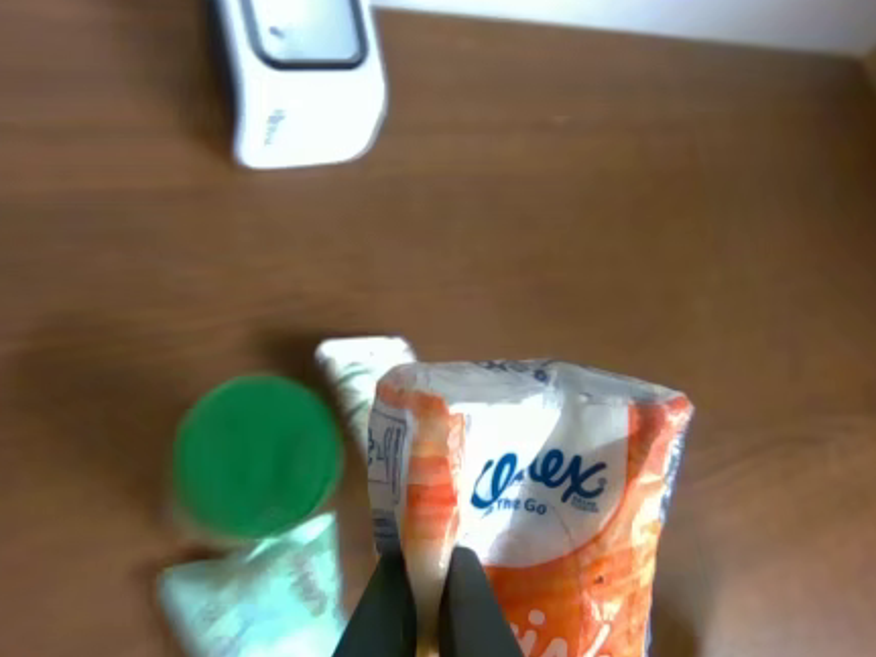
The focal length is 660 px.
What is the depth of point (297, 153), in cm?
41.1
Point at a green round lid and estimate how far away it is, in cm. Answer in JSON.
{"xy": [259, 446], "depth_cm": 26.9}
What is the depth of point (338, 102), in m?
0.383
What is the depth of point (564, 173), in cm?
52.9
